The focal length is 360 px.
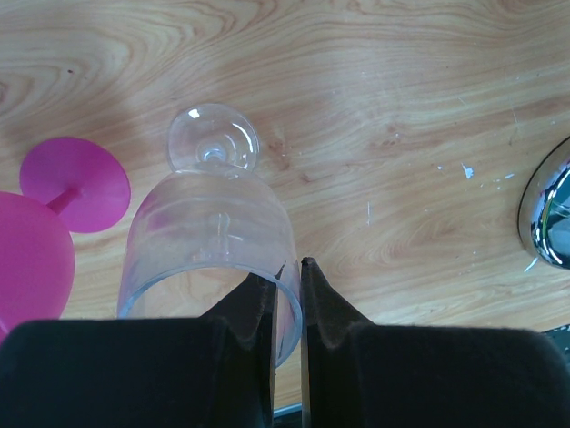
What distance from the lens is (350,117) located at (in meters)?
0.272

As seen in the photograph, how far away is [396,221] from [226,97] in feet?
0.586

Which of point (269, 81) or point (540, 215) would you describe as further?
point (540, 215)

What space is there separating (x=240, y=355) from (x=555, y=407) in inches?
1.33

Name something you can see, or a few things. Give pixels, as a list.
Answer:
- pink glass (50,215)

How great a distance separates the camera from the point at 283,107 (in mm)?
263

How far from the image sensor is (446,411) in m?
0.030

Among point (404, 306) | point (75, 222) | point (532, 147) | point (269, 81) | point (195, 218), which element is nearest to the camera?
point (195, 218)

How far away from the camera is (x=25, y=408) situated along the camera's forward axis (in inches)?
1.18

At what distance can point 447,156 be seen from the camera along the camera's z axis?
29.6 centimetres

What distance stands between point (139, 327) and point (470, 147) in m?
0.319

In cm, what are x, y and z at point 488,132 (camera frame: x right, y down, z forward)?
(17.1, -6.8, 29.2)

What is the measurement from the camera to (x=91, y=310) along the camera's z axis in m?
0.313

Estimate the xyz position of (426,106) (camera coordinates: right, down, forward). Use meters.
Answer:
(0.111, -0.085, 0.276)

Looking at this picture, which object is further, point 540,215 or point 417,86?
point 540,215

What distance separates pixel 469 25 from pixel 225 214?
0.810 ft

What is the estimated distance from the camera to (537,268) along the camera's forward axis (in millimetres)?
362

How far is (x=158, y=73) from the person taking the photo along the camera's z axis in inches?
9.56
